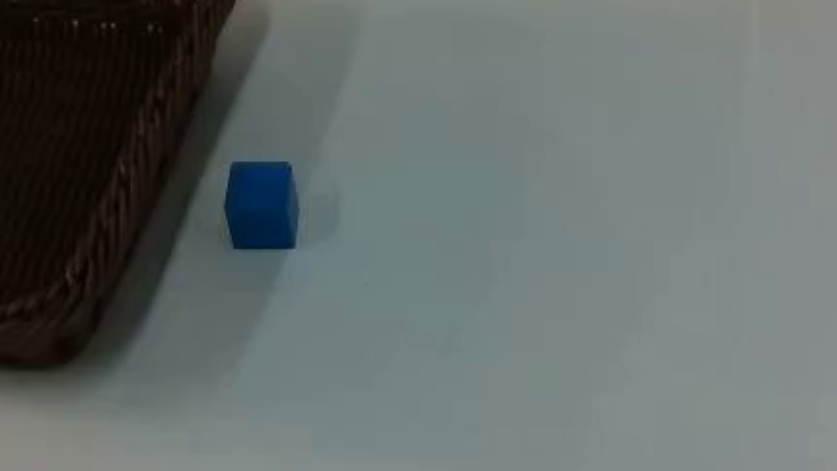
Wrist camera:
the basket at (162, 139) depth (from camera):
53 cm.
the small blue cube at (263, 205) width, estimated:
3 cm.
